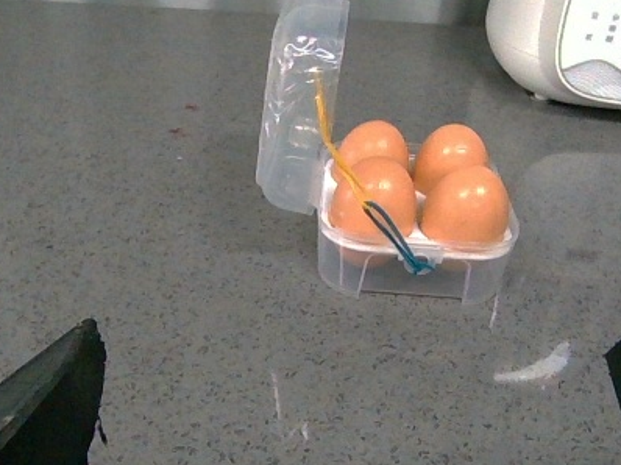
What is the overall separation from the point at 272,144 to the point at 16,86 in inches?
12.98

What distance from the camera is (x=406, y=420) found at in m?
0.257

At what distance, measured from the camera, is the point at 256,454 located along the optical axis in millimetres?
240

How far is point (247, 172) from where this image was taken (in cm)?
41.6

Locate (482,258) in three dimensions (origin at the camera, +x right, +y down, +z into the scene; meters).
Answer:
(0.082, 0.012, 0.299)

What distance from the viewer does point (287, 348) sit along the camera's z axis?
11.23 inches

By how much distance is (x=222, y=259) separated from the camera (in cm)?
33.5

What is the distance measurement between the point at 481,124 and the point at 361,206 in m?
0.245

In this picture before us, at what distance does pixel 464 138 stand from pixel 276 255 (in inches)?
4.72

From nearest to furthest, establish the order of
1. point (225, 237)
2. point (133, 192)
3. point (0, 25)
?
1. point (225, 237)
2. point (133, 192)
3. point (0, 25)

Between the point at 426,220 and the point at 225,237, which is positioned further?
the point at 225,237

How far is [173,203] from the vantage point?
0.381 metres

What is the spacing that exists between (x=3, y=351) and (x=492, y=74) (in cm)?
49.7

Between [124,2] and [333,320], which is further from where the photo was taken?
[124,2]

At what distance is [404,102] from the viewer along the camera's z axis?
0.530 meters

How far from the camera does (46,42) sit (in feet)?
2.009

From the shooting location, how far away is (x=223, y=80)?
0.552 metres

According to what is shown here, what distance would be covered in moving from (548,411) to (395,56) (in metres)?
0.446

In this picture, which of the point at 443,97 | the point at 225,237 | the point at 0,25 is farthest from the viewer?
the point at 0,25

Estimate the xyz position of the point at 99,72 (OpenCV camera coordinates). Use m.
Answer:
(-0.191, -0.145, 0.554)

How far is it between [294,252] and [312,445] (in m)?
0.124

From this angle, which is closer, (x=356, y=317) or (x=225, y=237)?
(x=356, y=317)

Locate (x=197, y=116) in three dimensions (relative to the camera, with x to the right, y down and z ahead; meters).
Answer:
(-0.089, -0.091, 0.485)
